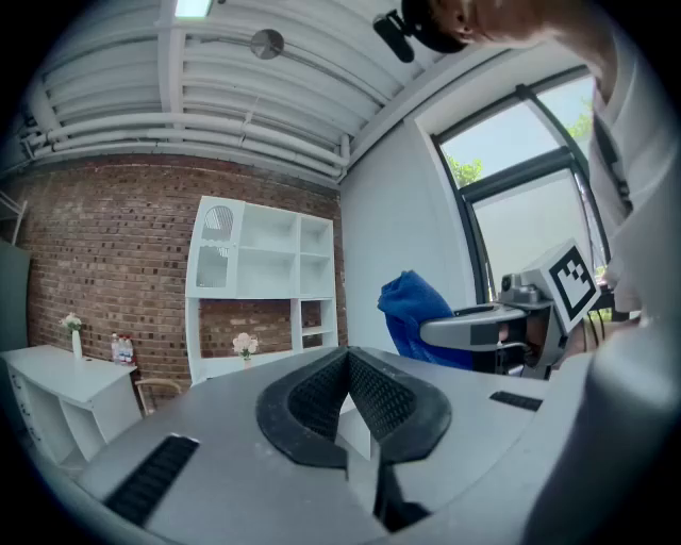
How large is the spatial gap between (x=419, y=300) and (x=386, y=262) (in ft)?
3.780

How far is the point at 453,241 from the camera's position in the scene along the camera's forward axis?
790 millimetres

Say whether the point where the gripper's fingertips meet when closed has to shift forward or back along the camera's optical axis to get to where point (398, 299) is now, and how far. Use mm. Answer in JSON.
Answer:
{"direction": "forward", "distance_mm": 57}

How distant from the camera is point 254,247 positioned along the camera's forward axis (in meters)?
0.945

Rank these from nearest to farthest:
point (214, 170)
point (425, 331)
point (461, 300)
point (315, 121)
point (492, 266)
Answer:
point (425, 331)
point (461, 300)
point (492, 266)
point (214, 170)
point (315, 121)

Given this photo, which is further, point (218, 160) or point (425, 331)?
point (218, 160)

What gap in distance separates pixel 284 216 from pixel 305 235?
0.295m

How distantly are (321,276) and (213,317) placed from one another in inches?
35.75

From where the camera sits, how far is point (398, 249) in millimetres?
1189

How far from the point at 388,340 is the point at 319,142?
2.042 meters

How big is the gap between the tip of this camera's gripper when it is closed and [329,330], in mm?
1111

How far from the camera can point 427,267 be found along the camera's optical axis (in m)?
1.000

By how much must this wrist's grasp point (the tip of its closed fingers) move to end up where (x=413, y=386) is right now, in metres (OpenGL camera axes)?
(0.022, 0.003, 0.054)

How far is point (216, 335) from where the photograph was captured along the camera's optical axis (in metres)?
0.943

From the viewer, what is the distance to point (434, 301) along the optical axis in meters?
0.152

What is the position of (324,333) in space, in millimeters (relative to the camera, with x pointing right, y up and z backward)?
(-163, -535, -1277)

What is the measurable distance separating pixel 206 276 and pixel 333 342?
96.2 cm

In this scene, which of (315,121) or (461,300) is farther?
(315,121)

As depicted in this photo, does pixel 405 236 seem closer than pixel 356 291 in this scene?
Yes

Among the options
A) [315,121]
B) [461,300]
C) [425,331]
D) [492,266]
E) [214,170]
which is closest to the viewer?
[425,331]

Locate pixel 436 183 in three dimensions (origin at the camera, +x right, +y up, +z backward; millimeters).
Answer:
(593, 549, -863)

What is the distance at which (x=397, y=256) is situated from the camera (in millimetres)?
1194

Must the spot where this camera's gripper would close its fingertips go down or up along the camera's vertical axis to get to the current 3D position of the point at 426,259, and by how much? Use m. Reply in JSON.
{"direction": "up", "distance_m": 0.125}

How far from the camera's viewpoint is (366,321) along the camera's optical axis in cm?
139.3

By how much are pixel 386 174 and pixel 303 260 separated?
1.066 m

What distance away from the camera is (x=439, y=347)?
0.136 metres

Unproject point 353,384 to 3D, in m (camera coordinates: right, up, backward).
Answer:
(0.007, -0.078, -0.095)
